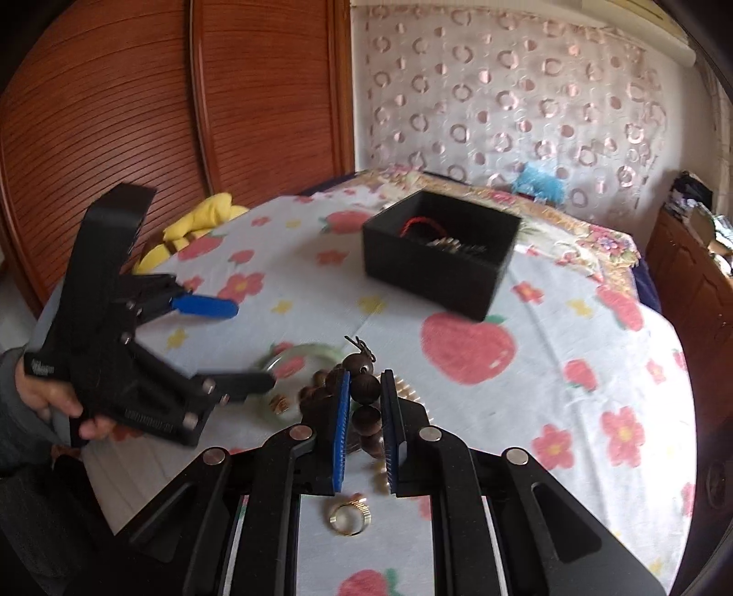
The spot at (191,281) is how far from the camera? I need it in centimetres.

Looks like 29cm.

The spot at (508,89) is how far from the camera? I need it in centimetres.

Looks like 126cm.

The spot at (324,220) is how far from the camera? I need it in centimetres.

Looks like 39cm.

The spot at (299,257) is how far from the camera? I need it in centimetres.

Looks like 32cm.

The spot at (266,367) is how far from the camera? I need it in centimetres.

Looks like 20cm.

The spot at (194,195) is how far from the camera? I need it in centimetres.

Looks like 77cm.

